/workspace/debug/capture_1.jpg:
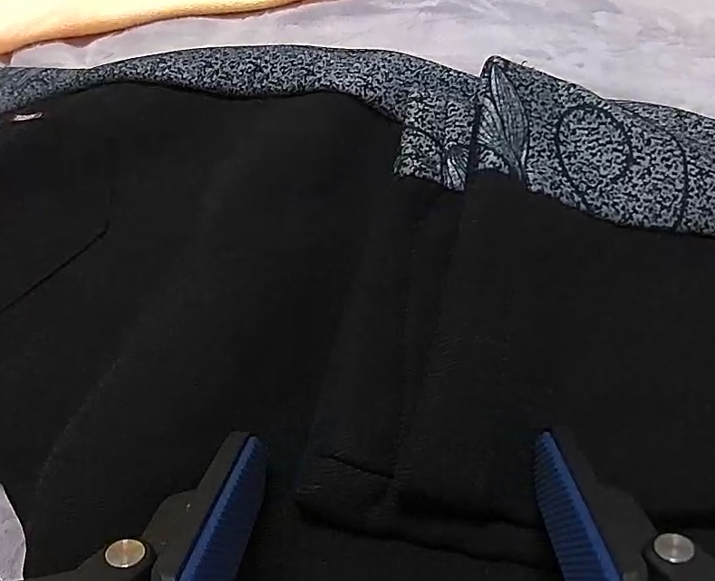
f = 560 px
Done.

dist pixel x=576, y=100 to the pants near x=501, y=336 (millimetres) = 95
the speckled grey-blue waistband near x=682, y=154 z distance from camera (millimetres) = 160
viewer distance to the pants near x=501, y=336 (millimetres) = 134
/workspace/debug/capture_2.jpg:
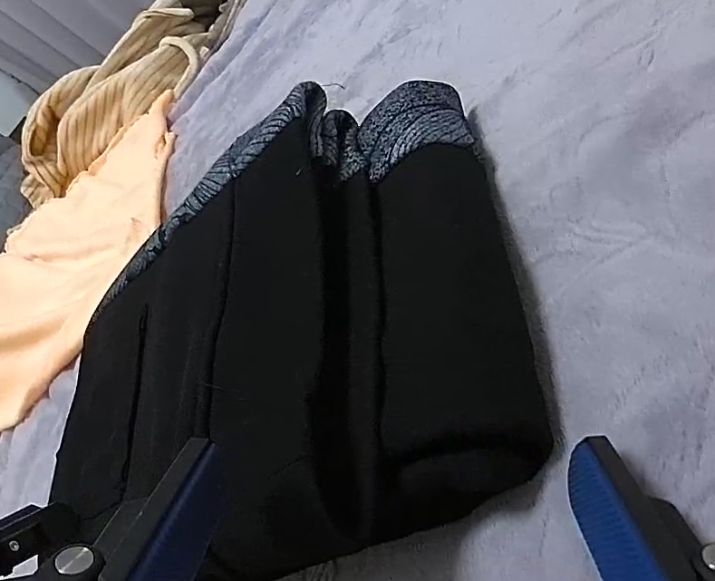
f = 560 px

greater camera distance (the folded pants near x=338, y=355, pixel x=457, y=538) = folded pants near x=338, y=355
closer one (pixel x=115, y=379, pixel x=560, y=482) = pixel x=560, y=482
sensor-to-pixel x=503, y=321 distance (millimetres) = 146
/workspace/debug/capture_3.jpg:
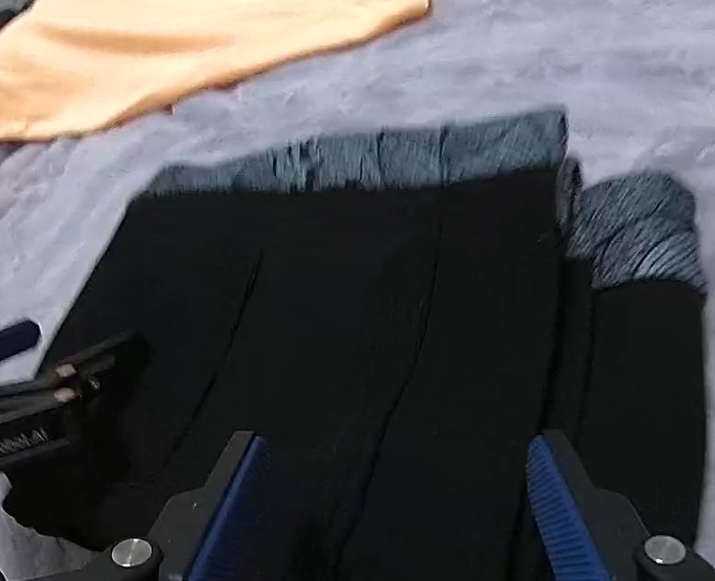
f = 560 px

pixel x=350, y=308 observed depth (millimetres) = 193
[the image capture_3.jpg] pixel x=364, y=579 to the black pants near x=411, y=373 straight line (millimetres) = 63
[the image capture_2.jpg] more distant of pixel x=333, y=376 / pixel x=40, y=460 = pixel x=40, y=460
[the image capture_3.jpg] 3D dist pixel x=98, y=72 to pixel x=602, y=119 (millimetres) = 585
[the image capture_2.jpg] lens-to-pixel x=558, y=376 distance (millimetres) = 145
